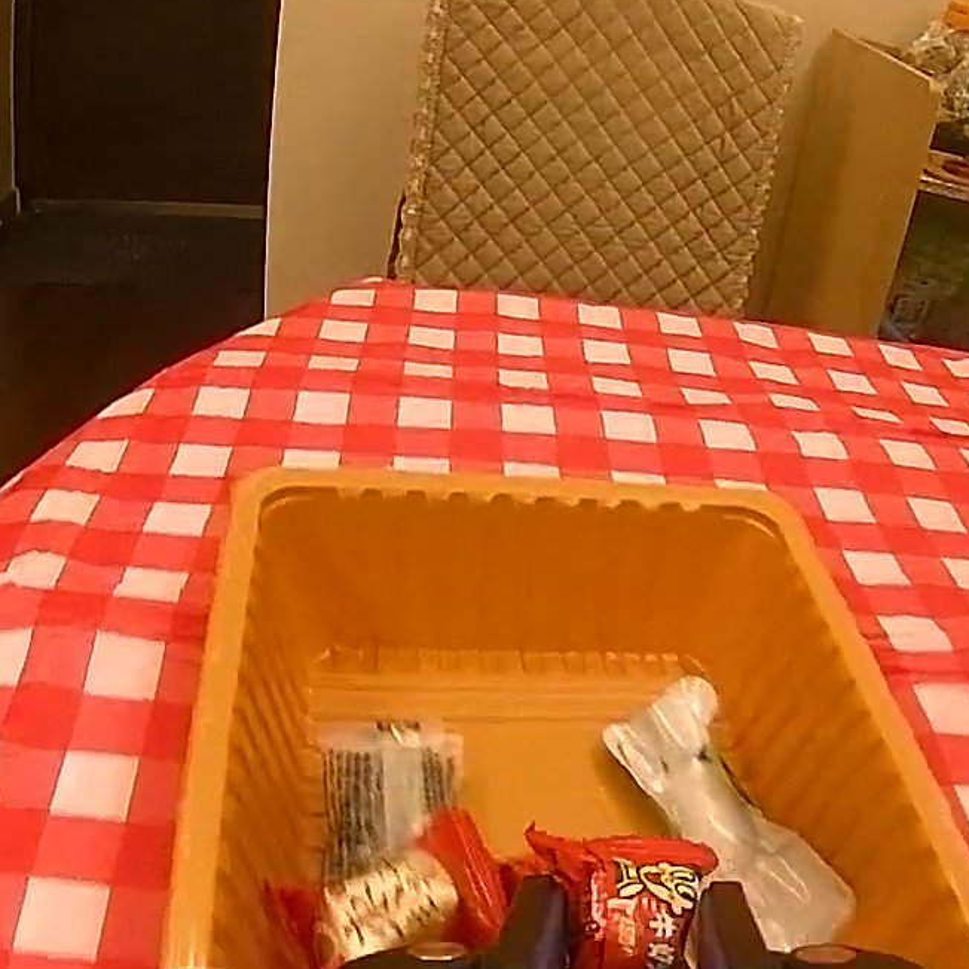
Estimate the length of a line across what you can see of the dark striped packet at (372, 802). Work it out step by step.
Actual size ≈ 4.3 cm
Endpoints: (324, 804), (456, 800)
Size in the image = sqrt((456 - 324)^2 + (804 - 800)^2) = 132 px
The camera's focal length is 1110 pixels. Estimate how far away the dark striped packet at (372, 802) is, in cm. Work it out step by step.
Distance = focal length * actual size / size in the image = 1110 * 4.3 / 132 = 36.2 cm
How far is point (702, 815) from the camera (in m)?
0.359
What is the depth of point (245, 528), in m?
0.367
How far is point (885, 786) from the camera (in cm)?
33.4
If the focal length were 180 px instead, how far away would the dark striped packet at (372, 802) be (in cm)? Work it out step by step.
Distance = focal length * actual size / size in the image = 180 * 4.3 / 132 = 5.9 cm
